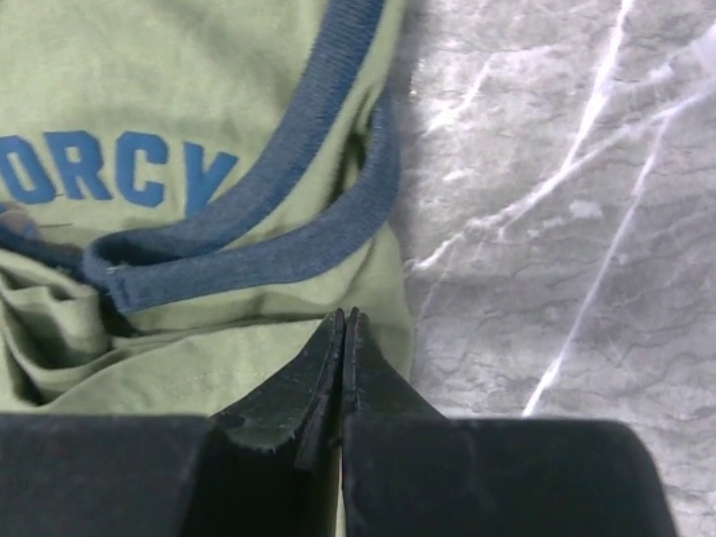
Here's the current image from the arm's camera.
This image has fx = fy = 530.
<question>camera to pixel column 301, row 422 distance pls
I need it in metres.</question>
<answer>0.075 m</answer>
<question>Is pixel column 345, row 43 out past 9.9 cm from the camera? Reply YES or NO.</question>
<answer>YES</answer>
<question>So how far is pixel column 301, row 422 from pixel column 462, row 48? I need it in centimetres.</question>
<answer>11.8 cm</answer>
